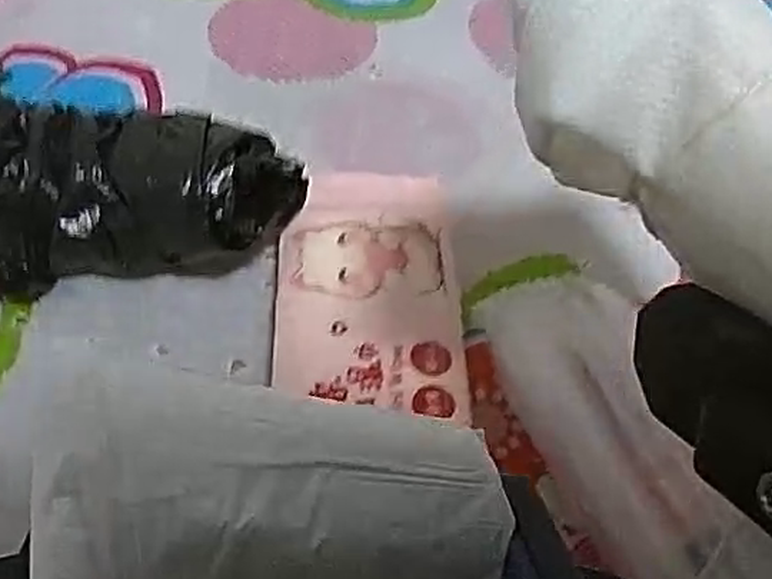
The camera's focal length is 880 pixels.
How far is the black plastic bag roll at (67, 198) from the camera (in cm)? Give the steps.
True span ≈ 4.4 cm
Edges: (45, 295), (87, 111)
Span in the image = √((87 − 45)² + (295 − 111)²) = 189 px
Distance = focal length × true span ÷ span in the image = 880 × 4.4 ÷ 189 = 20.5 cm
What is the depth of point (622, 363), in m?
0.176
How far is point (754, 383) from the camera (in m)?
0.089
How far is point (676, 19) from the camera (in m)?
0.091
